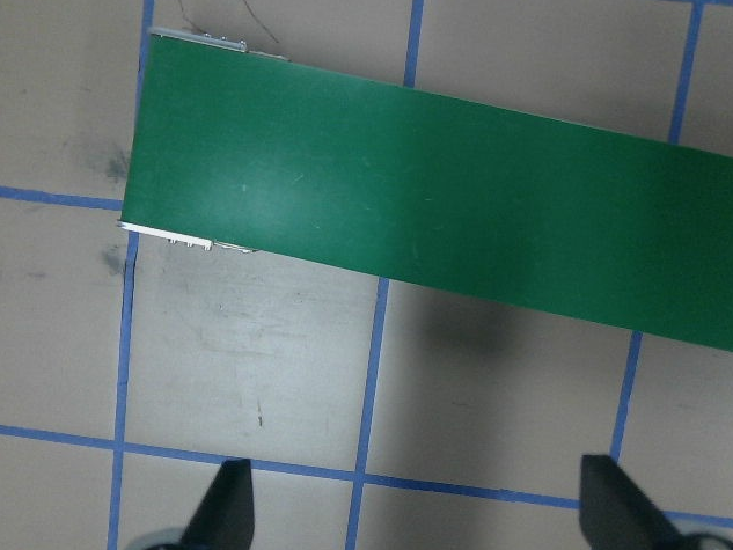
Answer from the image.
**Question:** What's the z-distance of the spot at pixel (284, 335) from the camera? Reply in plain English.
**Answer:** That's 0.517 m.

**Question:** Let me know the depth of the spot at pixel (591, 344). Reply in plain English.
**Answer:** About 0.506 m.

**Question:** Which of the spot at pixel (361, 123) or the spot at pixel (13, 283) is the shorter distance from the camera? Reply in plain English.
**Answer:** Going with the spot at pixel (361, 123).

**Question:** i need the depth for the spot at pixel (562, 109)
Reply in plain English.
**Answer:** Close to 0.483 m.

**Question:** Estimate how far from the lens the spot at pixel (667, 73) is. Reply in plain English.
**Answer:** Close to 0.476 m.

**Question:** How far from the camera would you say the spot at pixel (526, 82) is? Reply in plain English.
**Answer:** About 0.482 m.

